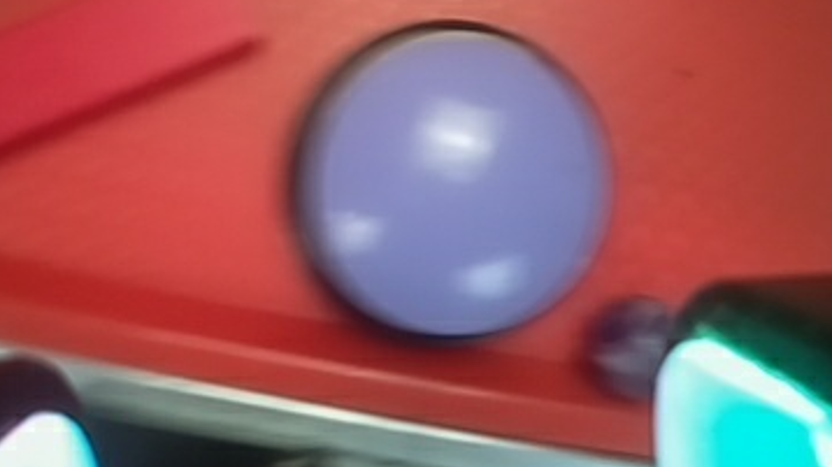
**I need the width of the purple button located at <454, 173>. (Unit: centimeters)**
7.8

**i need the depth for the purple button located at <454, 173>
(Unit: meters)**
0.184

